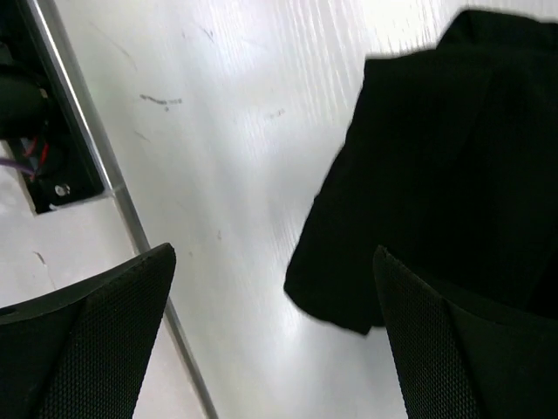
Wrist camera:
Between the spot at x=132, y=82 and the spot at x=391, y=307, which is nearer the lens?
spot at x=391, y=307
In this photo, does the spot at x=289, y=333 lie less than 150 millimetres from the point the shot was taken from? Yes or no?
no
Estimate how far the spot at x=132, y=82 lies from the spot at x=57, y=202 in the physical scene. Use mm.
159
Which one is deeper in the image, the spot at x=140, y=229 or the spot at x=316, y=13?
spot at x=140, y=229
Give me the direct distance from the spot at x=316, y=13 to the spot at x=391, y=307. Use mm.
194
